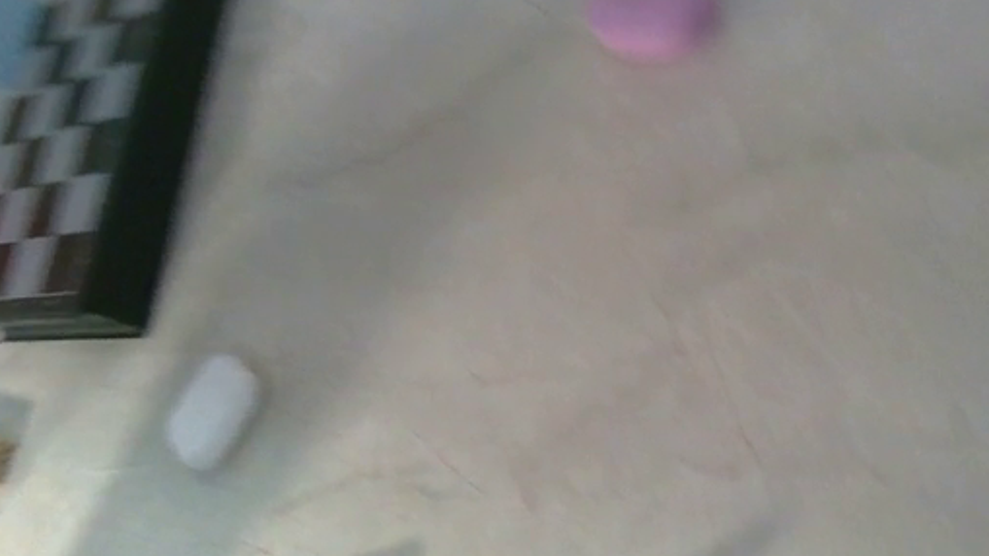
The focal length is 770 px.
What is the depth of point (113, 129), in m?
0.485
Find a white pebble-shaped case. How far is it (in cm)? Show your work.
Position in the image: (212, 409)
Edges: (180, 459), (248, 365)
Span in pixels = √((248 − 180)² + (459 − 365)²) = 116 px
Physical span ≈ 6.1 cm
Depth = focal length × physical span ÷ span in pixels = 770 × 6.1 ÷ 116 = 40.5 cm
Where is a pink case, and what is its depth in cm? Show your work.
Position in the image: (651, 8)
Edges: (587, 8), (719, 8)
Span in pixels = 719 − 587 = 132 px
Physical span ≈ 6.0 cm
Depth = focal length × physical span ÷ span in pixels = 770 × 6.0 ÷ 132 = 35.0 cm
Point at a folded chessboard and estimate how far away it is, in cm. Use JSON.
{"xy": [103, 107], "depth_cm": 49.9}
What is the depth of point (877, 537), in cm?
25.7
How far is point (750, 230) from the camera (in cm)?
30.7
